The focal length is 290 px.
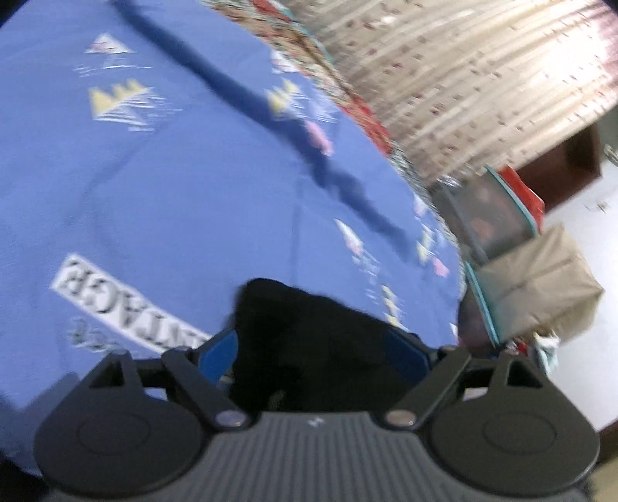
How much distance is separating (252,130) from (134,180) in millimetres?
300

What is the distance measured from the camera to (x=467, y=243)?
115.0cm

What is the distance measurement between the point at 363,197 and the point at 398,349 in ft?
1.808

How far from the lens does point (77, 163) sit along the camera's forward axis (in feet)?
0.583

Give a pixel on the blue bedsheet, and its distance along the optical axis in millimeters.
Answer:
[162,185], 261 millimeters

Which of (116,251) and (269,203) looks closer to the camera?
(116,251)

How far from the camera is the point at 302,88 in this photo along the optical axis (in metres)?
0.546

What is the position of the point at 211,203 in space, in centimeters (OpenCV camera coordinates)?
(-12.1, -7.4, 31.6)

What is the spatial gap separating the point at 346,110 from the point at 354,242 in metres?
0.429

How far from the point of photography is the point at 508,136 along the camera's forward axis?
1232mm

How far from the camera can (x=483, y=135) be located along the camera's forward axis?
125.8cm

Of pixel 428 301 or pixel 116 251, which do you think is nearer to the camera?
pixel 116 251

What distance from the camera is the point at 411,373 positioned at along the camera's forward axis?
11.8 centimetres

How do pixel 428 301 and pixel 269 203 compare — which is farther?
pixel 428 301

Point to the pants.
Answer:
[301, 340]

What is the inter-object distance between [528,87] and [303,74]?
1.357 m

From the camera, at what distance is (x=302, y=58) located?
0.637m

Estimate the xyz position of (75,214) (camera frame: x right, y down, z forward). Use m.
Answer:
(-0.190, -0.042, 0.166)

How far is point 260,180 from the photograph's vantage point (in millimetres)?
423
